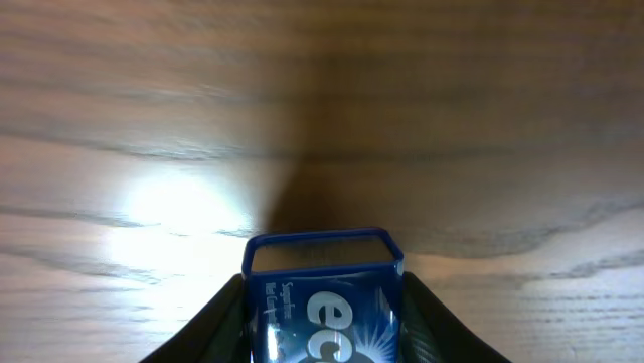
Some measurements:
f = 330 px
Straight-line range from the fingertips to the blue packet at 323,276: 2 cm.
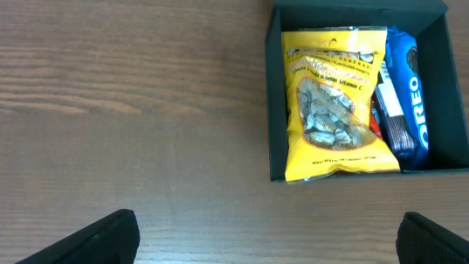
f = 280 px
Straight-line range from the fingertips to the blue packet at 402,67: 31 cm.
